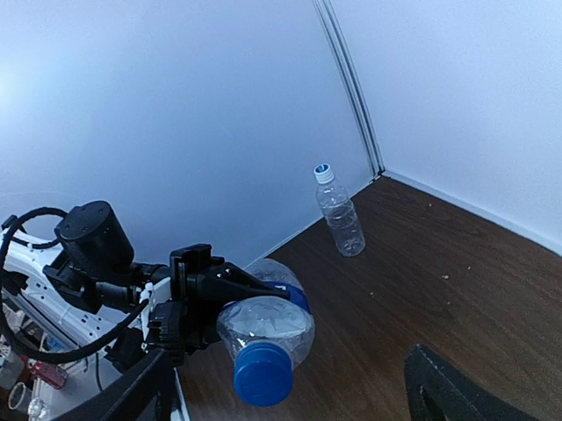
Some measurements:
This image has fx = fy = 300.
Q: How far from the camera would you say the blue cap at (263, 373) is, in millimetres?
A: ~131 mm
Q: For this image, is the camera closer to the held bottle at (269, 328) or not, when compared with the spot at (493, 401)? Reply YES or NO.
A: NO
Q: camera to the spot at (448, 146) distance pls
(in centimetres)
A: ~57 cm
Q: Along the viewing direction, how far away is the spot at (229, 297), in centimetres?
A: ~23 cm
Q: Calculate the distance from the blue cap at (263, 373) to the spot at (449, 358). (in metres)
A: ~0.37 m
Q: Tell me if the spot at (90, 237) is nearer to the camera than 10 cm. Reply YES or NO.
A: NO
